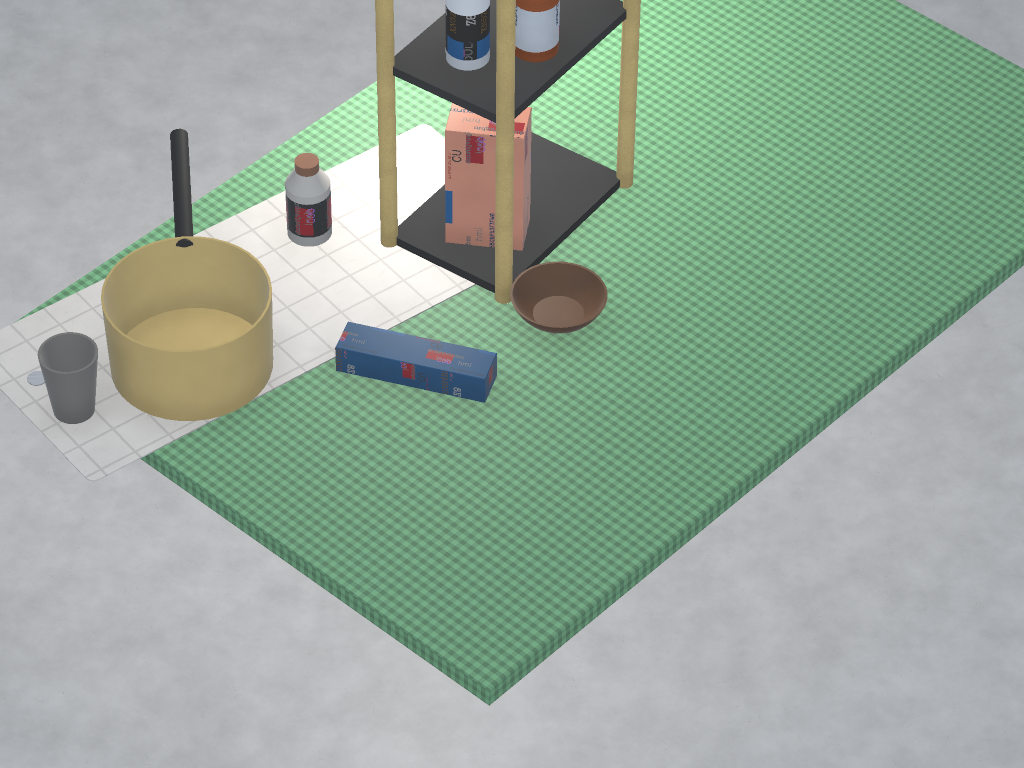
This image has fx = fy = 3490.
- Give me the depth of the point at (490,364).
- 4.12 m
- For this image, determine the depth of the pot @ (188,318).
- 4.22 m
- Checking: how far is the cup @ (70,375) from the bottle @ (308,202)?
- 0.42 m
- distance camera the bottle @ (308,202)
- 4.27 m
- Which is closer to where the photo was taken from, the point at (90,252) or the point at (202,365)?
- The point at (202,365)
